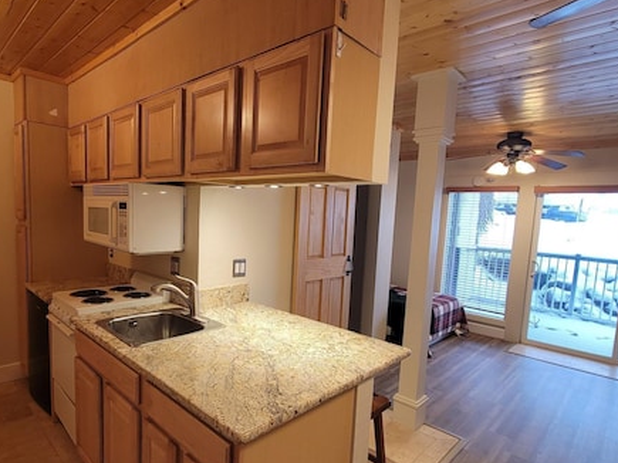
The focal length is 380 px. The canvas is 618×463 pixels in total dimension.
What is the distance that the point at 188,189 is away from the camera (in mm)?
2325

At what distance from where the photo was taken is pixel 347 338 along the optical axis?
6.21 feet

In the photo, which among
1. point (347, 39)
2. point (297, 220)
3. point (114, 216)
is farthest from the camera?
point (297, 220)

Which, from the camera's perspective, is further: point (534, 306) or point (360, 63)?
point (534, 306)

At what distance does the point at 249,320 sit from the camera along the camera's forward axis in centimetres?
212

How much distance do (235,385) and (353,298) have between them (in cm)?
298

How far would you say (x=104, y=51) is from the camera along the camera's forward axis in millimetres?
2461

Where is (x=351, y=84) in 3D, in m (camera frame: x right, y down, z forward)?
(0.14, -0.51, 1.38)

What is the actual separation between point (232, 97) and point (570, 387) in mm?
4221

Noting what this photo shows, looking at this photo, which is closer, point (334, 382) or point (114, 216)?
point (334, 382)

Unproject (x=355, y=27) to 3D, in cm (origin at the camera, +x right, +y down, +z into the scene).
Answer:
(15, -70, 138)

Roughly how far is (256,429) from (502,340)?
199 inches

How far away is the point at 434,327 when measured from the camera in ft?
15.2

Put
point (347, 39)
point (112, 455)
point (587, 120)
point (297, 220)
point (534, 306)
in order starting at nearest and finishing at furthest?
point (347, 39) < point (112, 455) < point (297, 220) < point (587, 120) < point (534, 306)

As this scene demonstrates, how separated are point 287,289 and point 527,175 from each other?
154 inches

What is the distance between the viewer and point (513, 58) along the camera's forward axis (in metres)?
2.42

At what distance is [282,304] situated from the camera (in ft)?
9.34

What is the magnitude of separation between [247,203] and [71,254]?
176 cm

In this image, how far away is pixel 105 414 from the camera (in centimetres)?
170

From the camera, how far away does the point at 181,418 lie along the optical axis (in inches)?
49.2

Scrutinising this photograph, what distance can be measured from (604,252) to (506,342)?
1.61 m

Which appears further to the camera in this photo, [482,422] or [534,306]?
[534,306]

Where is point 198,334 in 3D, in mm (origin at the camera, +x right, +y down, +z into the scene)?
(-561, 519, 1818)
